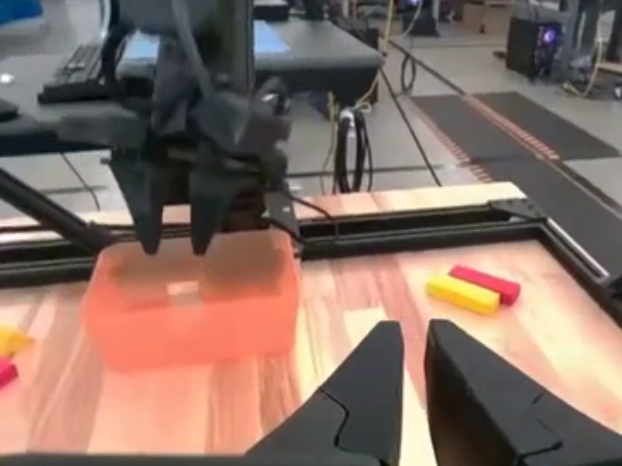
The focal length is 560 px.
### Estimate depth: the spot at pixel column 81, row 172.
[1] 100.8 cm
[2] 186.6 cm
[1]

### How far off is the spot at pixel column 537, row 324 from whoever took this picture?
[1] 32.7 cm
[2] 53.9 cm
[2]

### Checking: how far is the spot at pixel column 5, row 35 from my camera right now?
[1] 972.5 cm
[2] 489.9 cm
[2]

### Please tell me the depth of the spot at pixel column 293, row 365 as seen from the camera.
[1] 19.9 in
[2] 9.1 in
[1]

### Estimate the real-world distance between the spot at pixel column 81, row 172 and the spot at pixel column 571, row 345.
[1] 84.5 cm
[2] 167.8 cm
[1]

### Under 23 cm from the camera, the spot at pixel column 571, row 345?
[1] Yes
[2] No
[2]

